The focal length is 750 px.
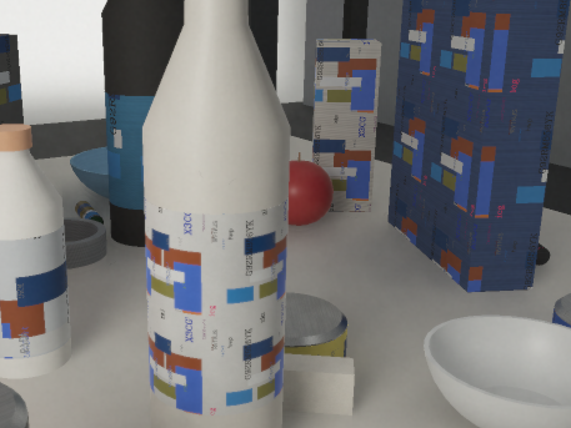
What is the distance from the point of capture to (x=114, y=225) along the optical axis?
769mm

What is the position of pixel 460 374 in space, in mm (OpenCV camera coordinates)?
(113, 105, 500)

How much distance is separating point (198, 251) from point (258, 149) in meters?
0.058

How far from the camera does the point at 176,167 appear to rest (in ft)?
1.162

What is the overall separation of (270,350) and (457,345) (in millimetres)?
167

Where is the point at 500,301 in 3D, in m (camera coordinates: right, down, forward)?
(0.180, 0.074, 0.654)

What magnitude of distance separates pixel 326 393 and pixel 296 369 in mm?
24

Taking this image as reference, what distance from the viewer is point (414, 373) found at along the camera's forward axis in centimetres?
52.6

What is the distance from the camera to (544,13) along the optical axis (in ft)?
2.003

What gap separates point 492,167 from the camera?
640 millimetres

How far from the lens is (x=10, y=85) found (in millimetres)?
887

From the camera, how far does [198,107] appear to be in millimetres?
349

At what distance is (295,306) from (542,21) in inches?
11.82

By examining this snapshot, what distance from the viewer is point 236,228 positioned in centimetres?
36.2
